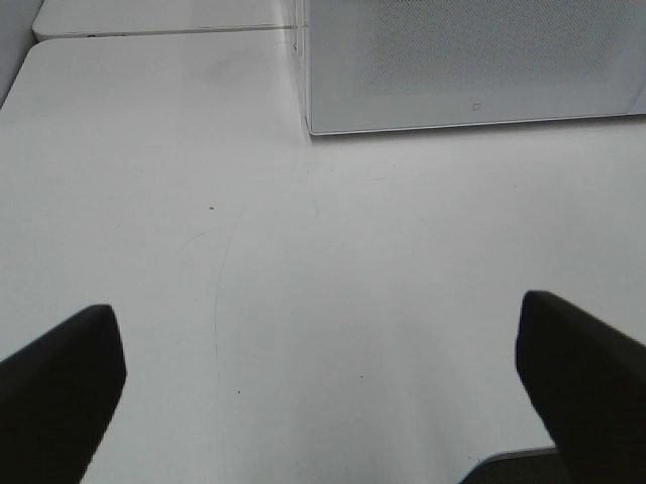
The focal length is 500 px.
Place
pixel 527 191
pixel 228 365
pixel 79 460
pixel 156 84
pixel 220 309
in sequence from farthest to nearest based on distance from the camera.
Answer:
pixel 156 84
pixel 527 191
pixel 220 309
pixel 228 365
pixel 79 460

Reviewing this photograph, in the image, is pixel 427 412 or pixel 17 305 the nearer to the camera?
pixel 427 412

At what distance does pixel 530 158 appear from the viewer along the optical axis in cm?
52.7

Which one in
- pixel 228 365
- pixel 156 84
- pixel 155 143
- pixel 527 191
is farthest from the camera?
pixel 156 84

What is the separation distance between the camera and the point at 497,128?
559 millimetres

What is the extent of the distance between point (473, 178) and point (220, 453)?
1.125ft

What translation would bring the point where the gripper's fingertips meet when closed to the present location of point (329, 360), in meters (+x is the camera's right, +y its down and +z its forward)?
(0.006, 0.075, 0.256)

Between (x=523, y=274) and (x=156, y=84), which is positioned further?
(x=156, y=84)

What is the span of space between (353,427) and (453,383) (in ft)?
0.26

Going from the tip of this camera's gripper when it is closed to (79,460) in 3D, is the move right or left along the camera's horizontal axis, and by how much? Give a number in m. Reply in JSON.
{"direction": "left", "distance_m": 0.049}

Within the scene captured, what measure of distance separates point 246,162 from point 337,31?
164 millimetres

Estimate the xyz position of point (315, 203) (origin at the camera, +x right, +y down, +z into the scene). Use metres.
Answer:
(-0.006, -0.016, 0.483)

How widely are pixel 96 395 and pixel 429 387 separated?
0.978 ft

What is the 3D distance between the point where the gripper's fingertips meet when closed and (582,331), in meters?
0.06

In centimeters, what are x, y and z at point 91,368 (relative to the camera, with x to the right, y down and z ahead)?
(-4.8, 3.1, 10.6)

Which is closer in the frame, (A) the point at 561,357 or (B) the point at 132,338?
(A) the point at 561,357

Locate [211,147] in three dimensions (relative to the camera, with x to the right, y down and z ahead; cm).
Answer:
(-11.8, -7.8, 53.7)

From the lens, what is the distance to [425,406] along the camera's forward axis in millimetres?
355

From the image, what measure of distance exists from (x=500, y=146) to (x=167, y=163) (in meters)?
0.35

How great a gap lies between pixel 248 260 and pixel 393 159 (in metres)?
0.19

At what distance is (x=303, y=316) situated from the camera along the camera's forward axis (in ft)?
1.32

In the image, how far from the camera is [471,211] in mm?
477

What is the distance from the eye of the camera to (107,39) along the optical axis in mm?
677

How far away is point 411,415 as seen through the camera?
35.1cm

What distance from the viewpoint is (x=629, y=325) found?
1.310 feet

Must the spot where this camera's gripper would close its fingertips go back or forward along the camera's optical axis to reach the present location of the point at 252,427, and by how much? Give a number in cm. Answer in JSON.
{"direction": "forward", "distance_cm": 22.5}

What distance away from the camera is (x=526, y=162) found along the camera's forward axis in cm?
52.2
